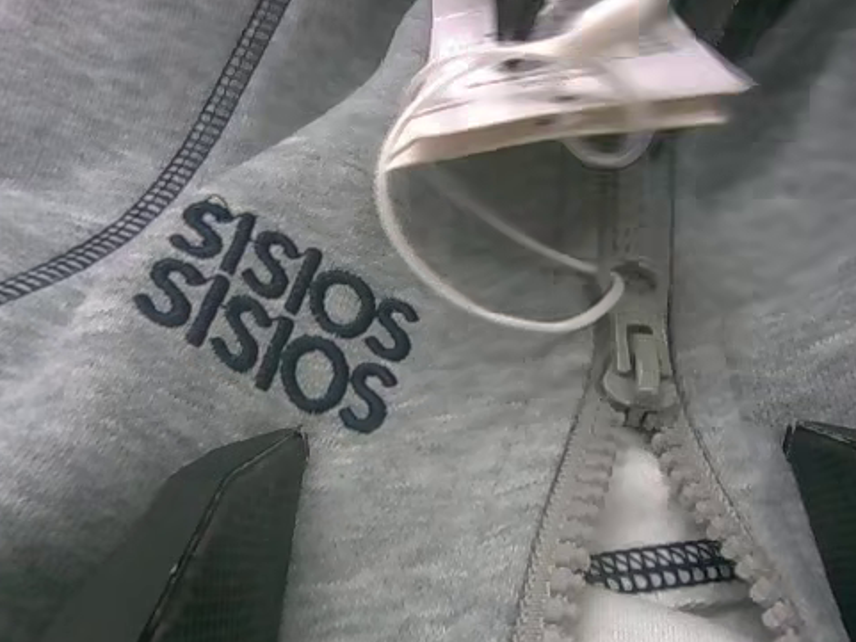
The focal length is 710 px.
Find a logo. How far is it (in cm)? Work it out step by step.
Location: (248, 326)
Edges: (178, 255), (397, 382)
Apparent size = sqrt((397 - 178)^2 + (382 - 255)^2) = 253 px
True size: about 4.0 cm
Distance from the camera = focal length * true size / apparent size = 710 * 4.0 / 253 = 11.2 cm
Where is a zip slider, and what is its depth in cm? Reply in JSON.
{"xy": [636, 379], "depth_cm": 11.3}
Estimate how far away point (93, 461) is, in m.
0.086
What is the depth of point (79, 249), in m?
0.115
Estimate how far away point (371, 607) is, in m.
0.095
